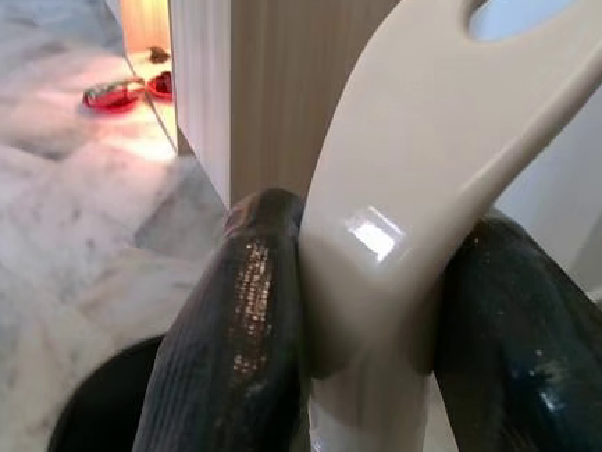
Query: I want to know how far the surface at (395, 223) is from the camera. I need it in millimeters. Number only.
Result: 65
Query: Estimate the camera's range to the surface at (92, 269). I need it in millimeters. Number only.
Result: 1097
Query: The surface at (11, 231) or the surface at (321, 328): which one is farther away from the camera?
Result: surface at (11, 231)
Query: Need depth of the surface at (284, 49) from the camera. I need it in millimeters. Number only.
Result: 939
